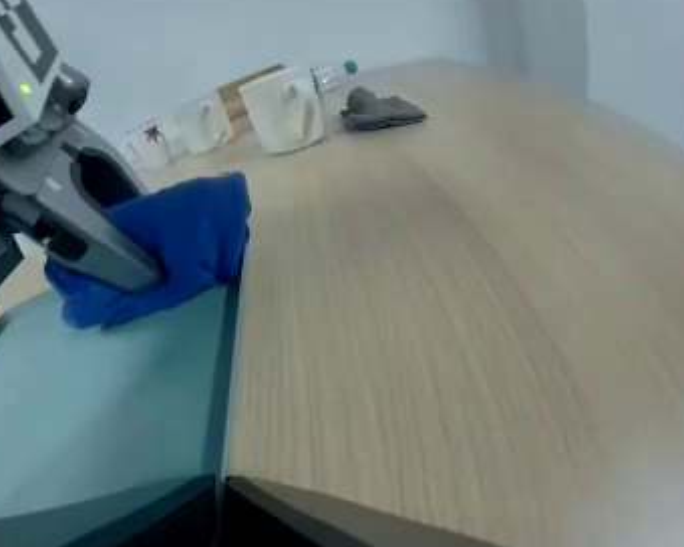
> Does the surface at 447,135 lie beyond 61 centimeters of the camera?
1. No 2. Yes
1. No
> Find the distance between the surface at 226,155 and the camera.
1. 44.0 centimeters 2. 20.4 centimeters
1. 44.0 centimeters
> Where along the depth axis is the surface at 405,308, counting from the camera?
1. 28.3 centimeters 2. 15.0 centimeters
2. 15.0 centimeters
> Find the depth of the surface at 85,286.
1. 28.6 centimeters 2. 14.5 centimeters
2. 14.5 centimeters
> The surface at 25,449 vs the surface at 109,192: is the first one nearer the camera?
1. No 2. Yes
2. Yes
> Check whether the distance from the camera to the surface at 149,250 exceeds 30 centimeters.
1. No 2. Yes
1. No
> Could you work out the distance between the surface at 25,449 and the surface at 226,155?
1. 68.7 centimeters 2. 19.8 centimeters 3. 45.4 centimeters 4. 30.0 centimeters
3. 45.4 centimeters
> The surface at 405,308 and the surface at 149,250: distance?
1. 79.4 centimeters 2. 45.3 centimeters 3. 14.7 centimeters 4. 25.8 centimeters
3. 14.7 centimeters
